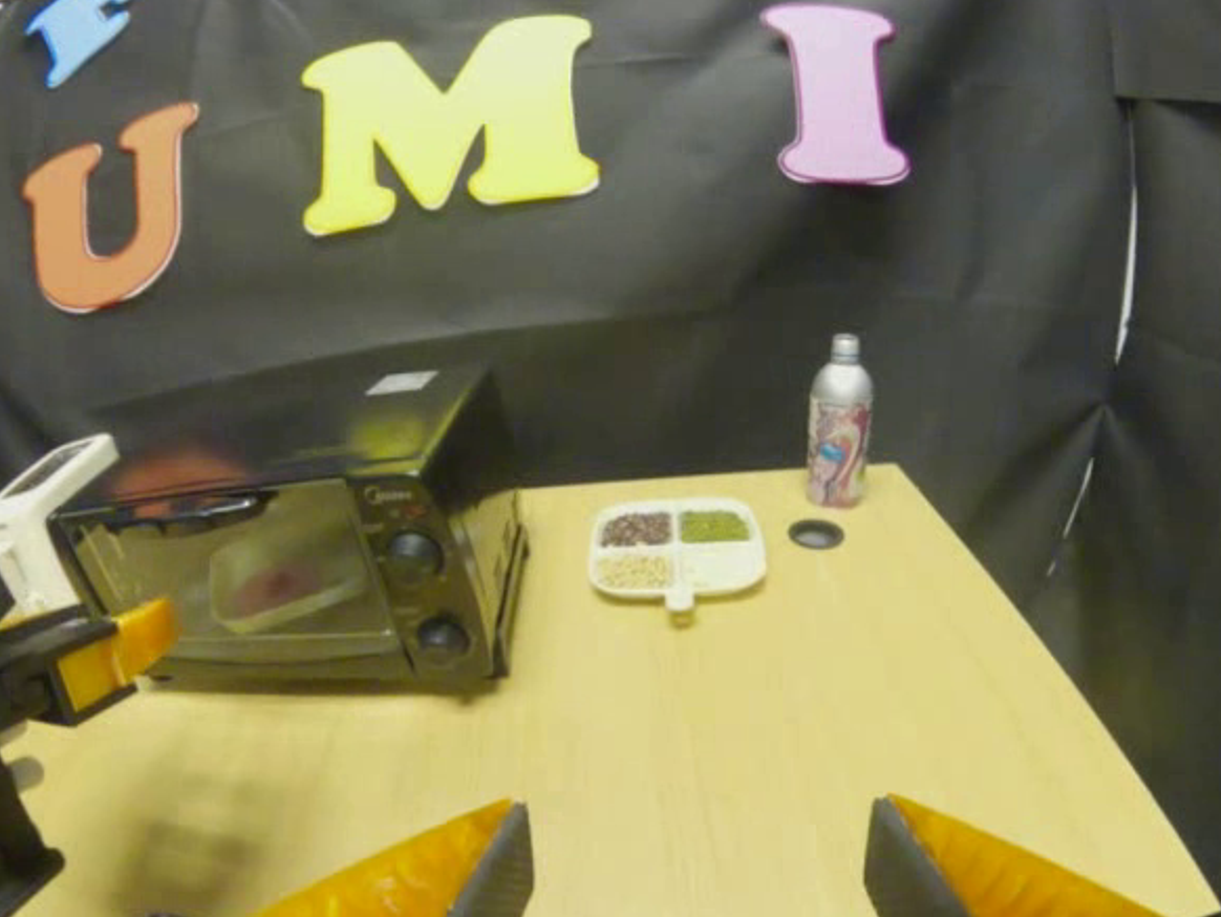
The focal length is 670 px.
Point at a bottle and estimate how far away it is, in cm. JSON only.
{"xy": [836, 458], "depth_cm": 65.7}
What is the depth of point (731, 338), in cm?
75.3
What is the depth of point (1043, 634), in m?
1.011
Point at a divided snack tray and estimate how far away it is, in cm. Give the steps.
Position in the image: (676, 546)
Edges: (590, 555), (764, 555)
Size in the image = 764 - 590 = 174 px
Real size: about 15.6 cm
Distance = focal length * real size / size in the image = 670 * 15.6 / 174 = 60.1 cm
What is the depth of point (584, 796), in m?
0.382
